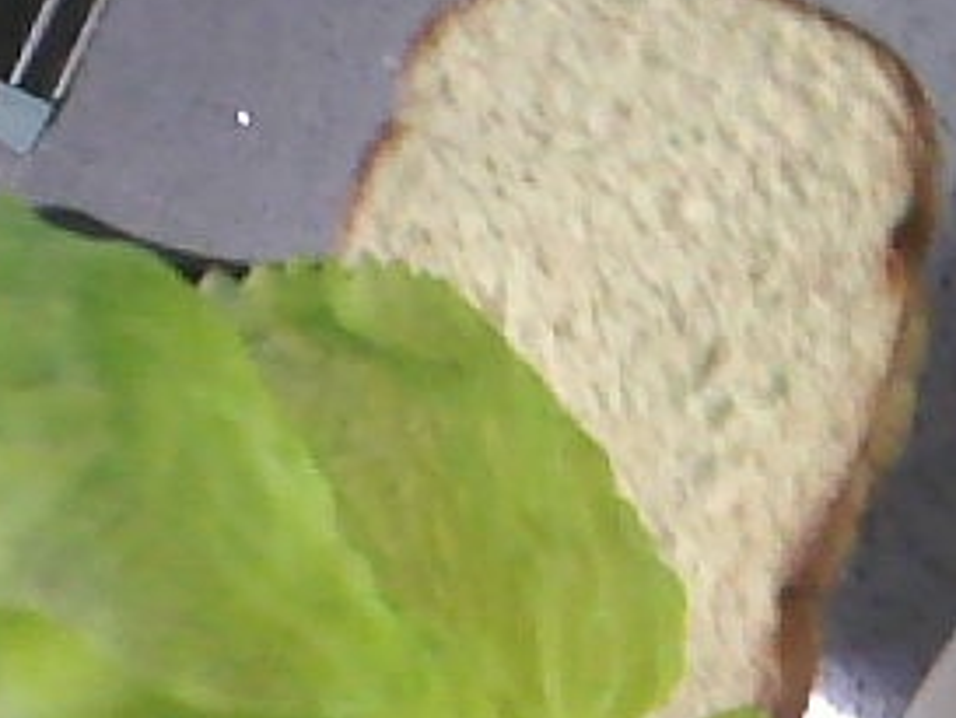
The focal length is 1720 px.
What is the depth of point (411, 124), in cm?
31.8
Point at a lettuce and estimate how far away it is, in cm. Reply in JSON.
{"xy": [257, 593], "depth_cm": 10.9}
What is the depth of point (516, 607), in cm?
12.9
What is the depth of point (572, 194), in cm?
30.1
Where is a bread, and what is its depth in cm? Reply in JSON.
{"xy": [670, 169], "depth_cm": 29.5}
